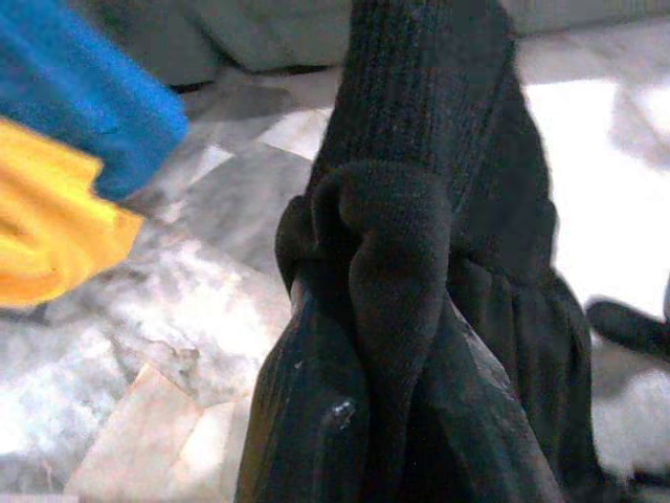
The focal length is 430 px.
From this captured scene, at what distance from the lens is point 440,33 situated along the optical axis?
73 millimetres

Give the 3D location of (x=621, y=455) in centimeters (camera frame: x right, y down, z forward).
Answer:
(42.6, 30.4, 62.7)

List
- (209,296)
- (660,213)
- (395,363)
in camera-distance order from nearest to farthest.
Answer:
(395,363) < (660,213) < (209,296)

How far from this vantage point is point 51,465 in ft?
2.948

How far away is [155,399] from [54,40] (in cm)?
68.5

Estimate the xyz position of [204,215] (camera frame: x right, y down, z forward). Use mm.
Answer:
(-325, -90, 1035)

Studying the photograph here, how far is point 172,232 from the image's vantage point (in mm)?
1047

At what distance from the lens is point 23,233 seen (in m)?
0.642

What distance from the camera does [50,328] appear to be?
1.046 metres

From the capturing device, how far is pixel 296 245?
88mm

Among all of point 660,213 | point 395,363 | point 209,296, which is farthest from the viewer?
point 209,296

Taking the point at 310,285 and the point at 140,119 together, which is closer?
the point at 310,285

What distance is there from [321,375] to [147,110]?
84.6 cm

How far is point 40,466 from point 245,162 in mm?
812

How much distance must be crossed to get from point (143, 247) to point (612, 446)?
1.044m

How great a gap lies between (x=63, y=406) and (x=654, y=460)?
3.729ft

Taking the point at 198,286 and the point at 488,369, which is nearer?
the point at 488,369

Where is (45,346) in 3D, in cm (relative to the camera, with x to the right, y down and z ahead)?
(-71.6, 23.1, 102.9)

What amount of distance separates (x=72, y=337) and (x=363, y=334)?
45.95 inches

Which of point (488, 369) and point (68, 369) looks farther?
point (68, 369)

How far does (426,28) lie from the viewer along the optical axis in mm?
72

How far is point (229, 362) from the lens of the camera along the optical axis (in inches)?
34.17

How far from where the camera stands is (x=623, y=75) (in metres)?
0.864
